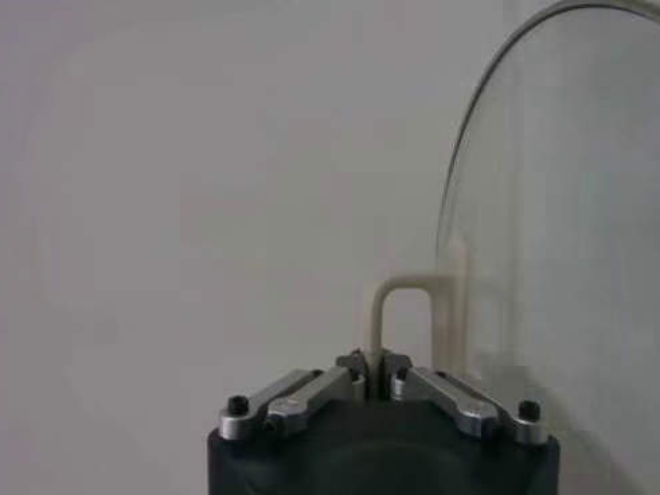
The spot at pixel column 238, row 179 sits 61.0 centimetres from the camera.
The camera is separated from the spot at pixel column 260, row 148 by 60.0 centimetres.
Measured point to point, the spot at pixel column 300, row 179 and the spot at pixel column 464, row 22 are 28.0 centimetres apart.
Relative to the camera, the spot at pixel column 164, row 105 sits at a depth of 60.6 centimetres.
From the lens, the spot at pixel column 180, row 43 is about 58.7 centimetres away.
